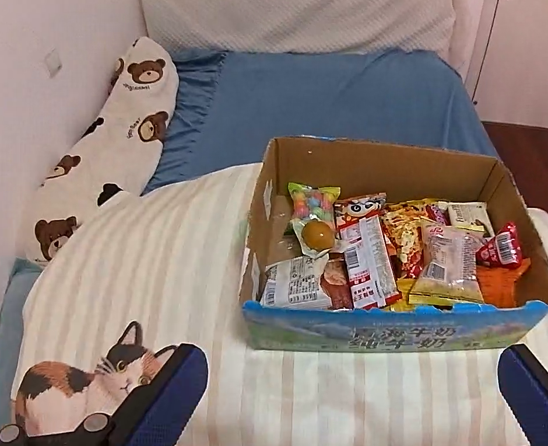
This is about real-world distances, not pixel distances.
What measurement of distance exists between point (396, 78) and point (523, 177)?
3.144 ft

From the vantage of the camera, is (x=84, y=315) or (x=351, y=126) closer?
(x=84, y=315)

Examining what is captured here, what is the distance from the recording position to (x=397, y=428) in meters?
0.32

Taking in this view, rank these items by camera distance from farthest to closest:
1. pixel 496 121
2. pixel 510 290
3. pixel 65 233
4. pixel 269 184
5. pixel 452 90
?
pixel 496 121
pixel 452 90
pixel 65 233
pixel 269 184
pixel 510 290

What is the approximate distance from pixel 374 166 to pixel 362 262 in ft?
0.49

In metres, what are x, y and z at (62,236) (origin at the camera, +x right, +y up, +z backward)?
(-0.628, -0.028, -0.915)

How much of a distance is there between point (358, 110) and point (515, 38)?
1.19 meters

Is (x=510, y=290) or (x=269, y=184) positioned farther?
(x=269, y=184)

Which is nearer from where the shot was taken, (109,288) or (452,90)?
(109,288)

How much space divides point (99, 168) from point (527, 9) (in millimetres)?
2130

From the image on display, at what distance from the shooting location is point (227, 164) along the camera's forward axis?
1.16 m

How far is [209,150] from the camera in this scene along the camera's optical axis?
121.5cm

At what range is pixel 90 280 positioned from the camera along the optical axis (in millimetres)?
479

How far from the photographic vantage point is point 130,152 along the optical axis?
1.18 m

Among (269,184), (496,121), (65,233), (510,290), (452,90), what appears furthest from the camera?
(496,121)

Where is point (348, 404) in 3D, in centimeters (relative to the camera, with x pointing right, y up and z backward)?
(7.5, -19.9, -34.8)

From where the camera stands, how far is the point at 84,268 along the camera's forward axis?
494 mm

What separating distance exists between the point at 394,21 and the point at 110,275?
5.352 ft

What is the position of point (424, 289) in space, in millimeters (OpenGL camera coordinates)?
(162, -73, -358)

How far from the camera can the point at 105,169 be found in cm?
110.9

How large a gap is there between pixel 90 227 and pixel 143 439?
0.56 m

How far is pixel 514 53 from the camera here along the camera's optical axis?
1.54m

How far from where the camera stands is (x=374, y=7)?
4.656ft
